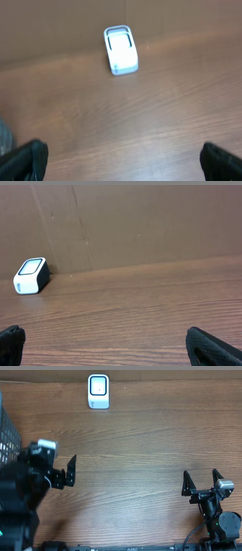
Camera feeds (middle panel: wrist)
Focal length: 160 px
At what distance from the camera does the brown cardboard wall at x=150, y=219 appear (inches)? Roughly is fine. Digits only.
22
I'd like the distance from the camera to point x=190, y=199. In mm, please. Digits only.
527
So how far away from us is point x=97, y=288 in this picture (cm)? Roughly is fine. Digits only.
51
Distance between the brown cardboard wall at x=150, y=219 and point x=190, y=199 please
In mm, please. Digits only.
131
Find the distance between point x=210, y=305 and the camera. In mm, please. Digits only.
376
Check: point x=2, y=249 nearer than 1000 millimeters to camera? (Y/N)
Y
